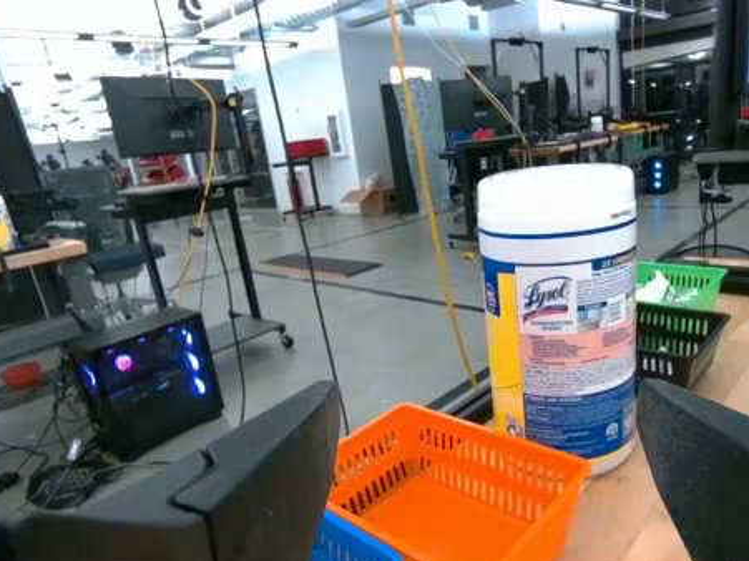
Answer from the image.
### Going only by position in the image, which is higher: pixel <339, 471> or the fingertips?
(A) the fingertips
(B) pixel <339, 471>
(A)

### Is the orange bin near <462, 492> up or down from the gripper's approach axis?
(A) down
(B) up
(A)

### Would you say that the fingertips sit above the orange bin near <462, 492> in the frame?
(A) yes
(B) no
(A)

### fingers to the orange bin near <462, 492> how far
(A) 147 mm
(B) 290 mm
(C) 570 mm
(B)

